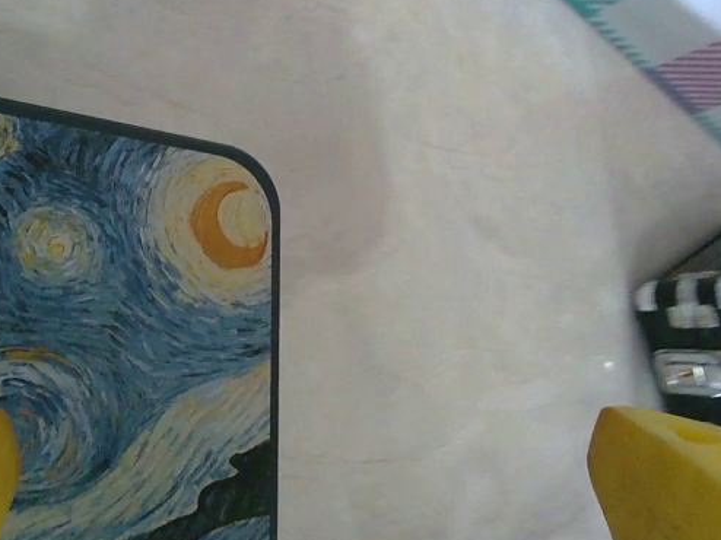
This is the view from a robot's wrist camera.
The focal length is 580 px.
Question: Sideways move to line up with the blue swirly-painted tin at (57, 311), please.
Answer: left: 5.8 cm

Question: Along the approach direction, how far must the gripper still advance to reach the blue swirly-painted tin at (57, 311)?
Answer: approx. 4.6 cm

